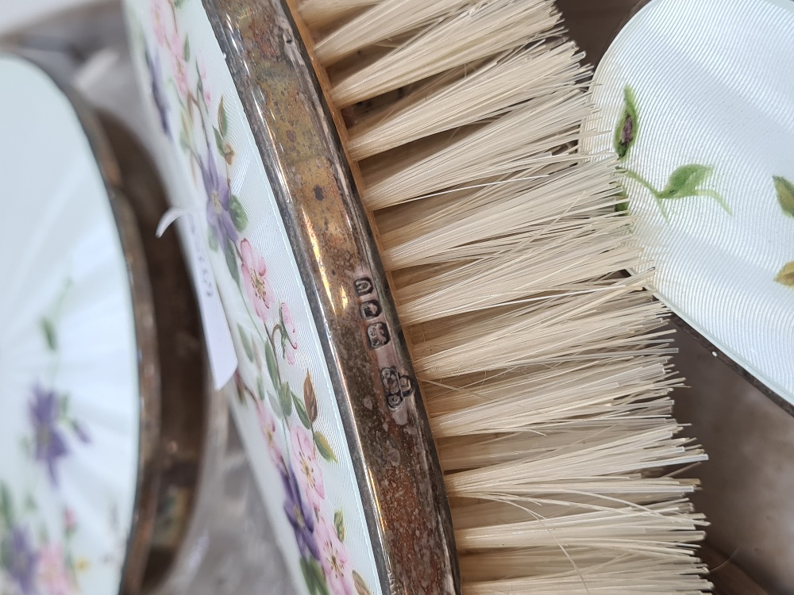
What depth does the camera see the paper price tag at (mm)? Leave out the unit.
117

